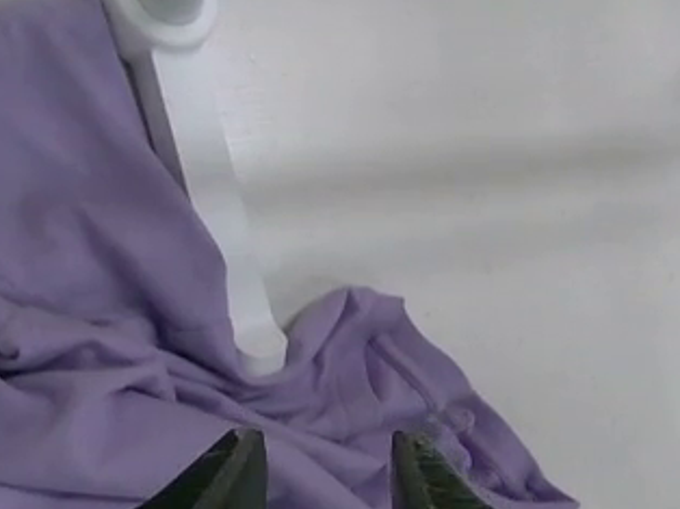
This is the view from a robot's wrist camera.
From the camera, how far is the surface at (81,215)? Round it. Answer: 38 cm.
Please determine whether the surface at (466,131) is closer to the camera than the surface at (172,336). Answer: No.
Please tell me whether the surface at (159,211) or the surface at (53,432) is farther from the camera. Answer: The surface at (159,211).
